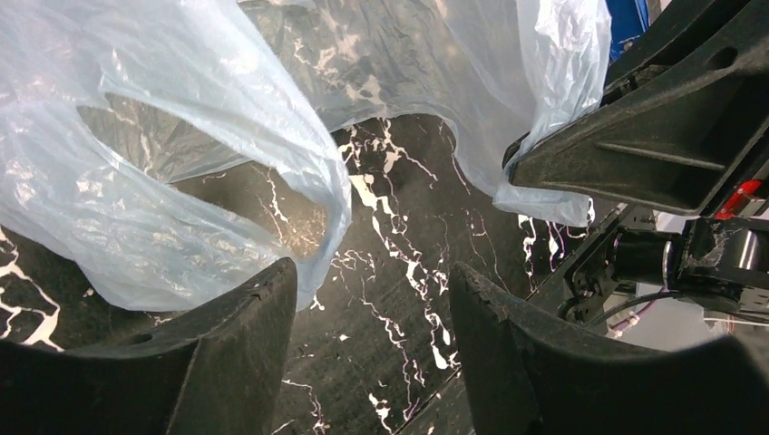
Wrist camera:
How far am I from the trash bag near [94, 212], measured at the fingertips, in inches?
From the end effector fingertips to the trash bag near [94, 212] it is 4.4 inches.
